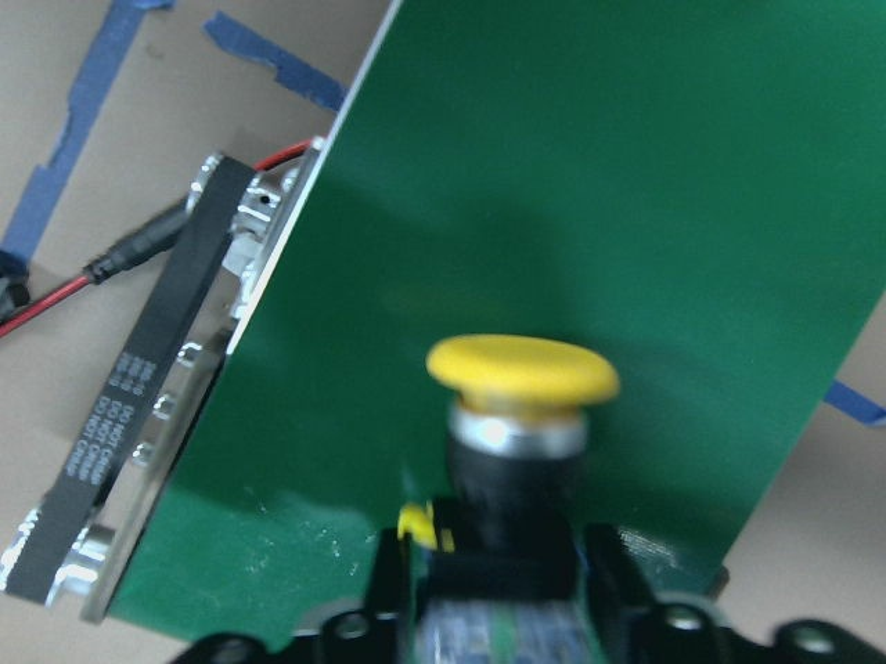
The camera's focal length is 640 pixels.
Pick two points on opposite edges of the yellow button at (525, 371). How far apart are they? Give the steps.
Physical size ≈ 4.5 cm
Opposite edges: (429, 371), (615, 371)
Apparent size = 615 - 429 = 186 px
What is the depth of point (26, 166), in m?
0.201
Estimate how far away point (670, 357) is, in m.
0.167
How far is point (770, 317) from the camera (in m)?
0.169
